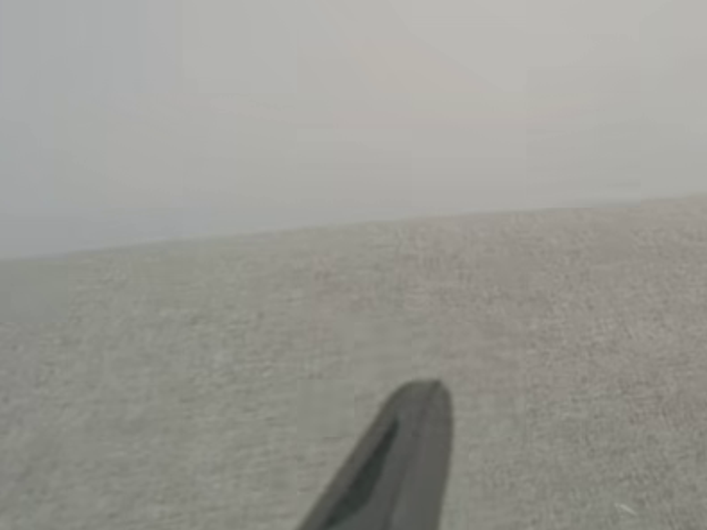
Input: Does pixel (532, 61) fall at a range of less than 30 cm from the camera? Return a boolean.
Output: false
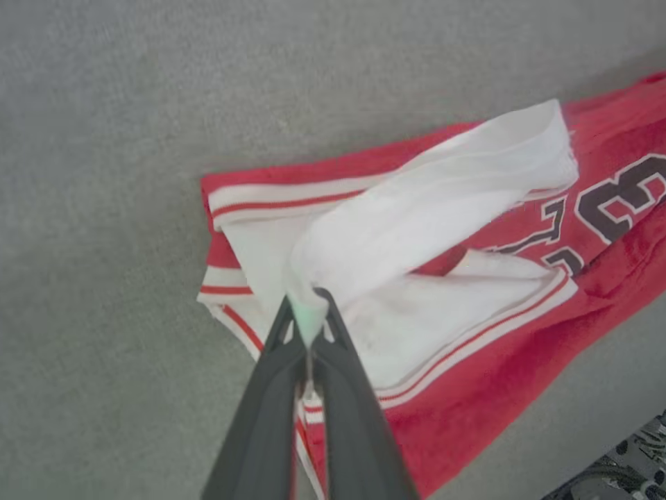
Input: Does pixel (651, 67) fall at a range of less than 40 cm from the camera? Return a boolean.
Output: true
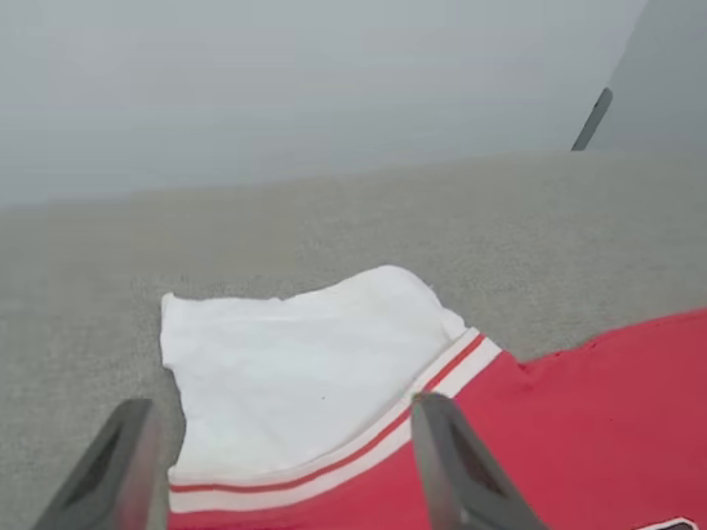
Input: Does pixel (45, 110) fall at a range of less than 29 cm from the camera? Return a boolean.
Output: false
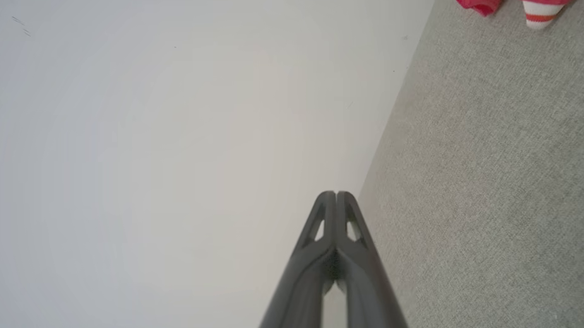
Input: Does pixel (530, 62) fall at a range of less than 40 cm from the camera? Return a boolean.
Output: true
